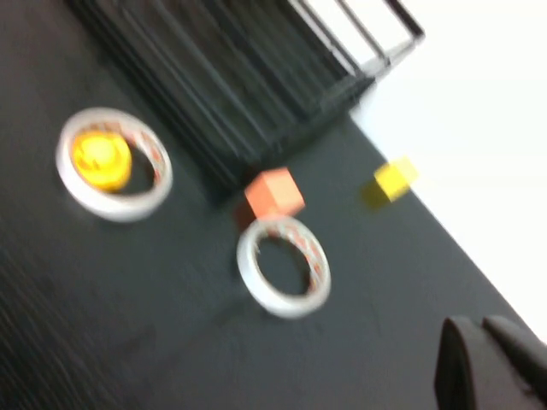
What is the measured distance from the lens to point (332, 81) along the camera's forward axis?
68.5 cm

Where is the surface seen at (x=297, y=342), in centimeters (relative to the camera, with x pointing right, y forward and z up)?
(2.3, 48.1, -11.6)

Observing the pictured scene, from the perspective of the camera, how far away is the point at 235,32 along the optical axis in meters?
0.599

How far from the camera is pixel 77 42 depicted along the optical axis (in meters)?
0.498

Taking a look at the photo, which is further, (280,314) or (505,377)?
(280,314)

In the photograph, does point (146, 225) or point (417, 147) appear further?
point (417, 147)

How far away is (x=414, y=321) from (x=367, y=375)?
0.340ft

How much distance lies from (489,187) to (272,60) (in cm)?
32.3

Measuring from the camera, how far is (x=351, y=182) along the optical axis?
0.632 meters

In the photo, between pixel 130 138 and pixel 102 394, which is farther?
pixel 130 138

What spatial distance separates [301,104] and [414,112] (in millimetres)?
181

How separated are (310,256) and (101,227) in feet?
0.691

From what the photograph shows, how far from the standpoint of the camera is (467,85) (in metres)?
0.644

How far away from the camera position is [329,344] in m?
0.500

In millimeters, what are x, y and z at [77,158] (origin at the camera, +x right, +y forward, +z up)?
(-158, 422, 47)

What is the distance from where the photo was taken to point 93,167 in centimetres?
42.6

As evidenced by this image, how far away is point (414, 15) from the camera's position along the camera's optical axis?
65.0cm
